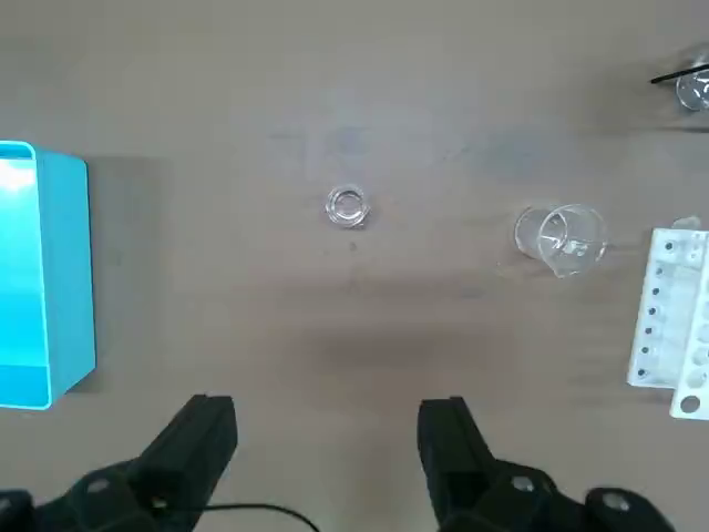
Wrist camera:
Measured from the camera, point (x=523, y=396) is 61.1 cm away.
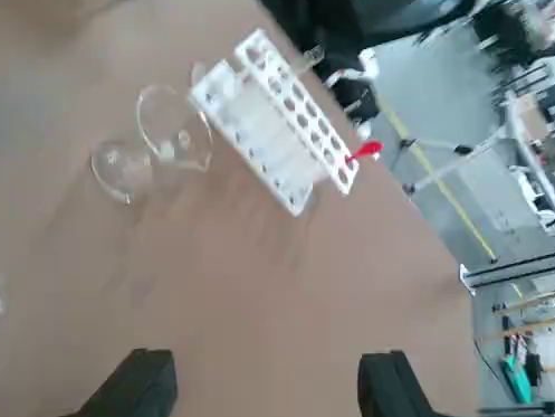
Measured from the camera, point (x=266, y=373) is 48.5 cm away.
